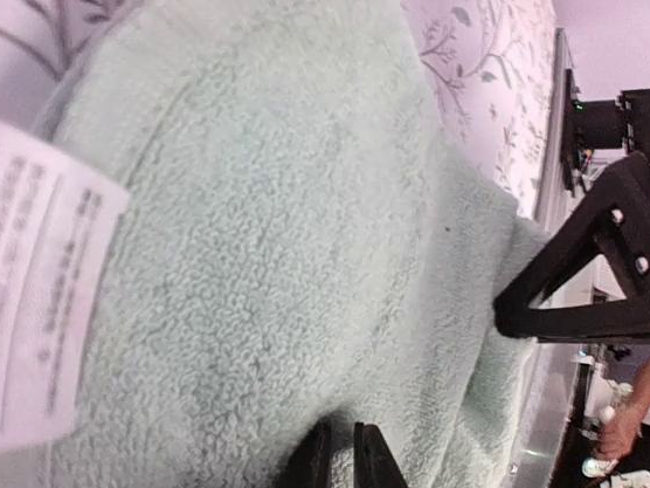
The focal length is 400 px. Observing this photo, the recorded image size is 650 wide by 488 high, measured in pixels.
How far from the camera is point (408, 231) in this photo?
0.376 ft

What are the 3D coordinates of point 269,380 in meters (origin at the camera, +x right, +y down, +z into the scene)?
(-0.011, 0.027, 0.075)

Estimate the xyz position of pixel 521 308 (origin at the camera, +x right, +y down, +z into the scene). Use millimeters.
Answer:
(76, 25, 139)

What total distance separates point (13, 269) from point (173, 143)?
1.30 inches

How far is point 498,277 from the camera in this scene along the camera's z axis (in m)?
0.146

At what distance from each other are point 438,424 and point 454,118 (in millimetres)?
121

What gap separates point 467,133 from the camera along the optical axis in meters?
0.168

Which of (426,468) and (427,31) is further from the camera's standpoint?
(427,31)

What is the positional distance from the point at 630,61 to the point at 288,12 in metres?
0.703

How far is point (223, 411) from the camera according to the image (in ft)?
0.223

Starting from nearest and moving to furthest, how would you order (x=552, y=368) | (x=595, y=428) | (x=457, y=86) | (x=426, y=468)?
(x=426, y=468) < (x=457, y=86) < (x=552, y=368) < (x=595, y=428)

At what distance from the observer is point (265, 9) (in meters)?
0.077

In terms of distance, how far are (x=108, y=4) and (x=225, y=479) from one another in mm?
92

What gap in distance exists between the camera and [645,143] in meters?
0.330

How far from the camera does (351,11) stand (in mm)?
97

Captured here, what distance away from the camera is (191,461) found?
0.063 m

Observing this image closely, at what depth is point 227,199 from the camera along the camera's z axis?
0.232ft

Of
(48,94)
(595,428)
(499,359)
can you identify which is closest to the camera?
(48,94)

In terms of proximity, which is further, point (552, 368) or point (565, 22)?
point (565, 22)

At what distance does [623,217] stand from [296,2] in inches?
5.10

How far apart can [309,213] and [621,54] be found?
0.704 metres

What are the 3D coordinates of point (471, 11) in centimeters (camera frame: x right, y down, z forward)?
(7.8, -12.5, 17.9)

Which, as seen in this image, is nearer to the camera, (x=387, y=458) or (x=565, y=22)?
(x=387, y=458)
